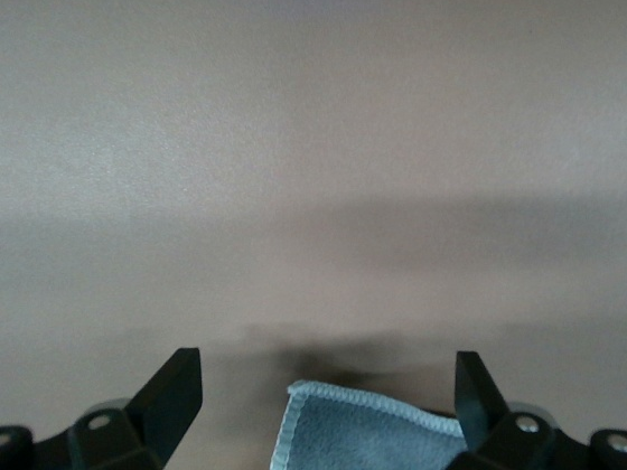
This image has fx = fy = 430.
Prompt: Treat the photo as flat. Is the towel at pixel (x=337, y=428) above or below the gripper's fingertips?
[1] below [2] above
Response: [1] below

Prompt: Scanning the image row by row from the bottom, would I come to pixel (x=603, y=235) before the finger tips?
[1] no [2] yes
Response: [1] no

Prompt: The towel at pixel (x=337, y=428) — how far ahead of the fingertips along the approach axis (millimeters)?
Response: 10 millimeters

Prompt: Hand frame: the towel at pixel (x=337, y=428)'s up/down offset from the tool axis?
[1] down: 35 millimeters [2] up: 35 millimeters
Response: [1] down: 35 millimeters

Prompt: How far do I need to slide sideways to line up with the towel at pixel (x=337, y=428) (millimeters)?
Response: right: 1 millimeter

